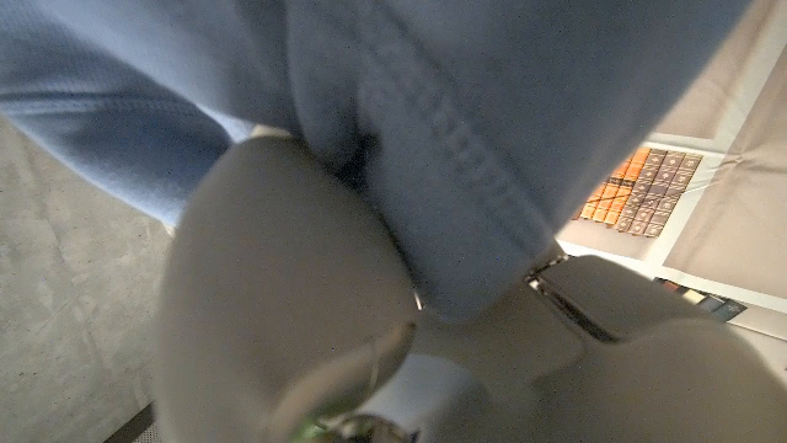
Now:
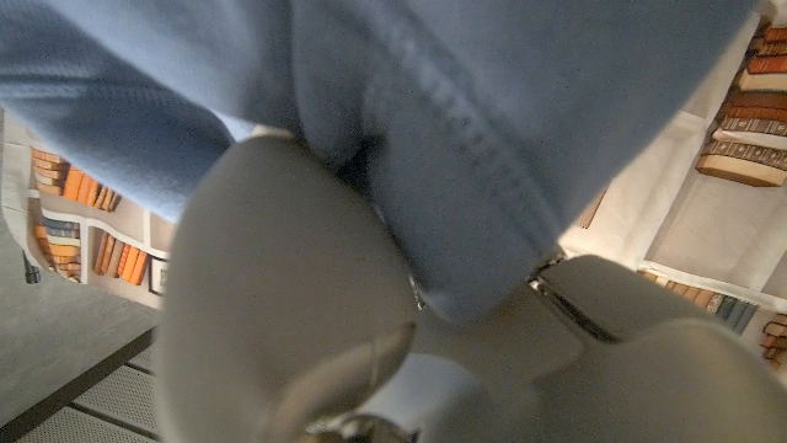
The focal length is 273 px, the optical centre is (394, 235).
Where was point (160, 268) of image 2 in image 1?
hidden
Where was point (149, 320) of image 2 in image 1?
hidden
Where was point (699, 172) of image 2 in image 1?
out of view
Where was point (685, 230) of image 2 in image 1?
out of view
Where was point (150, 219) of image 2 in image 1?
hidden
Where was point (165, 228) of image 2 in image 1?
hidden
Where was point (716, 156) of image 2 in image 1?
out of view
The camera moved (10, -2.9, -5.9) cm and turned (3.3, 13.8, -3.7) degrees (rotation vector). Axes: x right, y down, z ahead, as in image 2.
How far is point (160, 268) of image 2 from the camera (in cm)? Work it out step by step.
Match in image 1: hidden, so can't triangulate
Depth by eye ≈ 61.2 cm
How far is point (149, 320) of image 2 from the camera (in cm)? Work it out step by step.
Match in image 1: hidden, so can't triangulate
Depth by eye ≈ 139.1 cm
